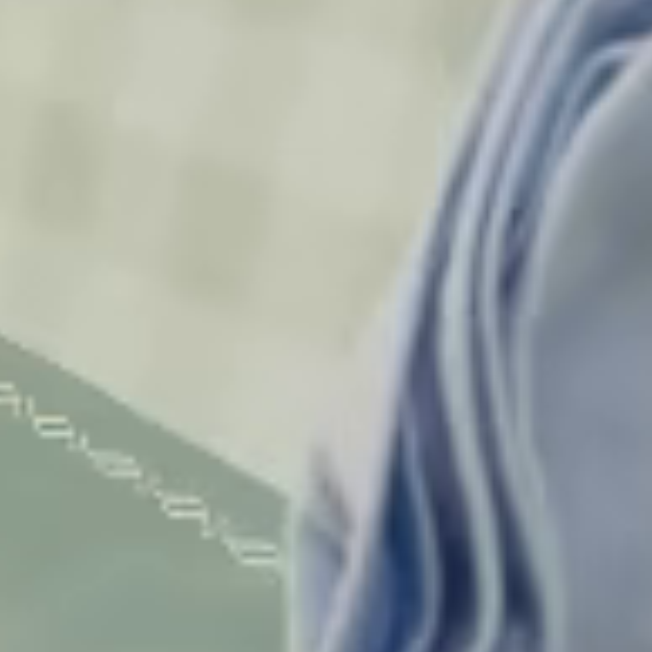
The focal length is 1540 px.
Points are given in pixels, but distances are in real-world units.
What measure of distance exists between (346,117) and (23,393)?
172mm

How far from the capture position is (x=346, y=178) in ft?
1.334

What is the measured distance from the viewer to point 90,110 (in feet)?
1.620

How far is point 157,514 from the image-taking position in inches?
18.14

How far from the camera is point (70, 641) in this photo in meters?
0.493

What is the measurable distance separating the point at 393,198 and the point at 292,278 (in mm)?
43

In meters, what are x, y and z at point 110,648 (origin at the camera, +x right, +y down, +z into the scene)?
(-0.068, 0.101, 0.477)

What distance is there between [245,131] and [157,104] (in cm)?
4.3

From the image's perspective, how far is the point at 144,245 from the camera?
1.548ft

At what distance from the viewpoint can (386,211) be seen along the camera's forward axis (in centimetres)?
39.4

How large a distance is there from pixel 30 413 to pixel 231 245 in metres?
0.115

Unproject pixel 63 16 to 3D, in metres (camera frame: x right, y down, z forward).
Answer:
(-0.083, -0.098, 0.506)

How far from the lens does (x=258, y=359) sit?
42.9 centimetres

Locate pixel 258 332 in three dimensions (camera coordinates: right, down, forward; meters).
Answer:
(-0.019, 0.002, 0.430)

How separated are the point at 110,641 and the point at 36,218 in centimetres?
14.2

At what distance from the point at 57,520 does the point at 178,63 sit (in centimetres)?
15.2

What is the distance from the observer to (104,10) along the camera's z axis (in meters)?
0.491

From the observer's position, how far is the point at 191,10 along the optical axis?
45.9cm
